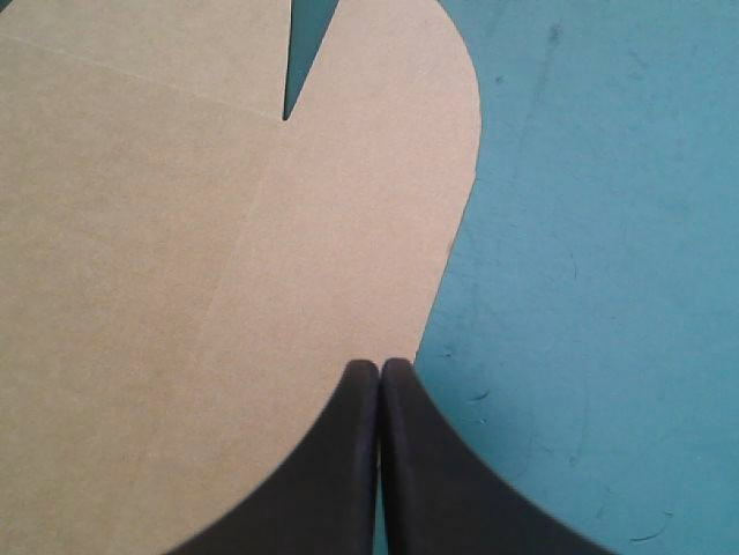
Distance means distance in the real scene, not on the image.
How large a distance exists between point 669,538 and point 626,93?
20.1 cm

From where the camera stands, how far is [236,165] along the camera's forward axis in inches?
11.42

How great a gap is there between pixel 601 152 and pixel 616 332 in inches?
3.39

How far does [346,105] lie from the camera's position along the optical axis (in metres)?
0.29

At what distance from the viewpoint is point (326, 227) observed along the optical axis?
0.28m

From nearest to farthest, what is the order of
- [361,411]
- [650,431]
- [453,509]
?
1. [453,509]
2. [361,411]
3. [650,431]

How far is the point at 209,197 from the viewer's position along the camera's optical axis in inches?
11.32

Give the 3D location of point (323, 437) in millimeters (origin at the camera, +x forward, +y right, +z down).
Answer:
(87, -7, 28)

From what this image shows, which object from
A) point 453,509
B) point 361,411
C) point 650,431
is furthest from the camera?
point 650,431

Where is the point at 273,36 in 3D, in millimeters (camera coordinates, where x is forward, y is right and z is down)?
(304, -50, -113)

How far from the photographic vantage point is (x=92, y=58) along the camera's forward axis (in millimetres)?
309

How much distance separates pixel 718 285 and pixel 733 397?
0.05 meters

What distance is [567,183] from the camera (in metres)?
0.28

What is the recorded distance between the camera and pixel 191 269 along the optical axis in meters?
0.28

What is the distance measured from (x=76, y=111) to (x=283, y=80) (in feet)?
0.36

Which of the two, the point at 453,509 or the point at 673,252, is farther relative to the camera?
the point at 673,252

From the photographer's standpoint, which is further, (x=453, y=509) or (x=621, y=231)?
(x=621, y=231)

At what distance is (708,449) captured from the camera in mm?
246

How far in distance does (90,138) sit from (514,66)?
0.726 ft

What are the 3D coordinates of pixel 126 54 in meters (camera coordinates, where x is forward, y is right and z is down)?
(0.308, -0.129, -0.105)

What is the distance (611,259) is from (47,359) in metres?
0.27

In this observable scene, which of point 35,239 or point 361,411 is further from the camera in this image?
point 35,239

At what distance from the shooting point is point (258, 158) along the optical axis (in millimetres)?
290
